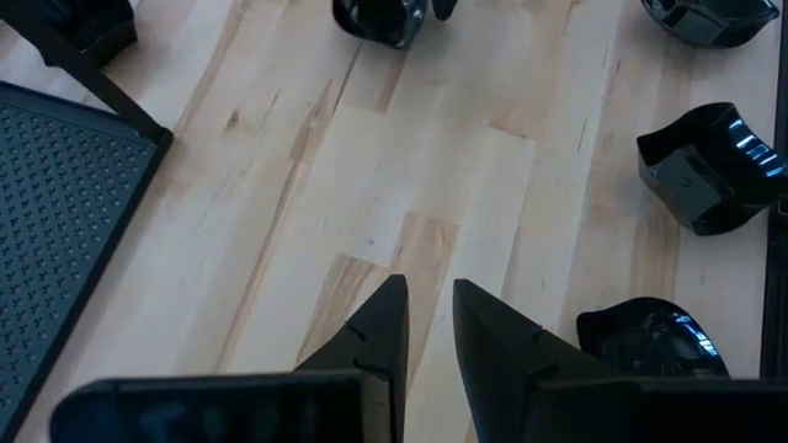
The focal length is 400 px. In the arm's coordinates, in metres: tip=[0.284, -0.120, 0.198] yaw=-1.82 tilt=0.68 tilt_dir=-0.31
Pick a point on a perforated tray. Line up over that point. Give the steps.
Perforated tray: pixel (78, 164)
Going straight down, the gripper lands at: (400, 337)
Gap right in the picture ~ -0.276 m
Gap up in the picture ~ 0.142 m
Picture right, in the arm's axes = (cos(yaw), sin(yaw)) = (cos(-1.82), sin(-1.82)) = (-0.247, -0.969)
Picture up, in the arm's axes = (-sin(yaw), cos(yaw)) = (0.969, -0.247)
Move = gap right * picture right + gap up * picture up = -0.276 * (-0.247, -0.969) + 0.142 * (0.969, -0.247) = (0.206, 0.232) m
New position = tip + move = (0.284, -0.120) + (0.206, 0.232) = (0.490, 0.112) m
Length of the move = sqrt(0.206**2 + 0.232**2) = 0.310 m
Lined up before moving (within 0.02 m)? 0.310 >= 0.02, so no
